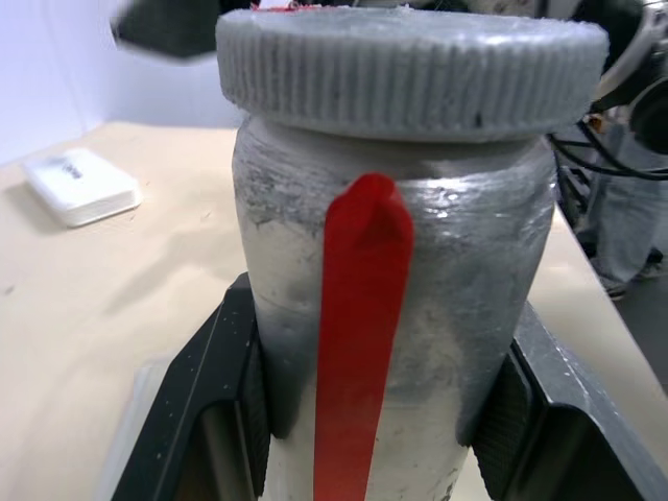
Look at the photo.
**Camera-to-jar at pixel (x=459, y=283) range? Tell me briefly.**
Approximately 5.4 cm.

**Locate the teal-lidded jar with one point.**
I can't find the teal-lidded jar in this picture.

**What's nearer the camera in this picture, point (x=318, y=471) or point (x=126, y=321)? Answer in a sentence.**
I'd say point (x=318, y=471).

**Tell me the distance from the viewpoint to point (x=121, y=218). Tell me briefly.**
Somewhere near 44.8 cm.

